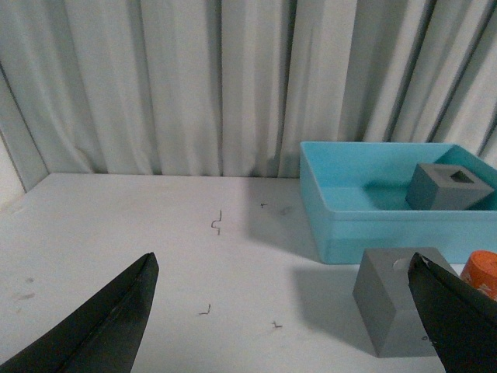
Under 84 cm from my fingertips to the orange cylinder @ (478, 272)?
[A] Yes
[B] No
[A] Yes
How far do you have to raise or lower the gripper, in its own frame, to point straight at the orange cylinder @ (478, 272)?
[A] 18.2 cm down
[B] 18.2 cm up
[A] 18.2 cm down
